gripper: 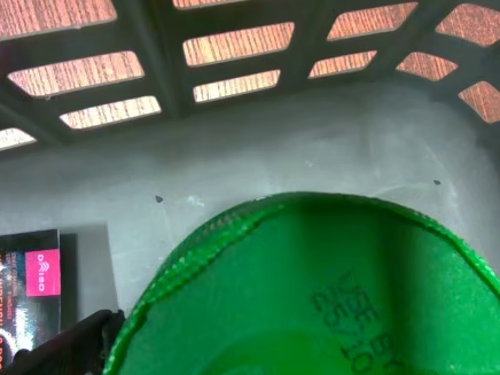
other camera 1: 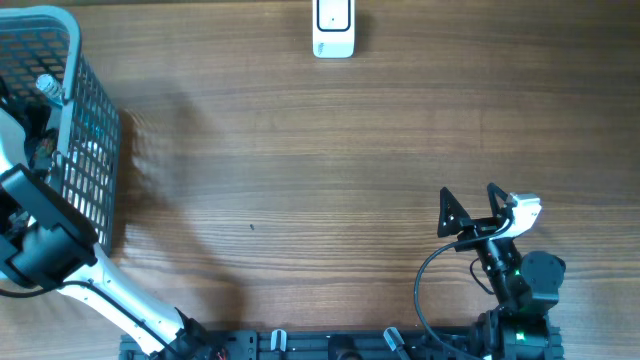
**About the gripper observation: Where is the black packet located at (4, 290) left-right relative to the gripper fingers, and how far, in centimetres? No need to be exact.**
left: 8

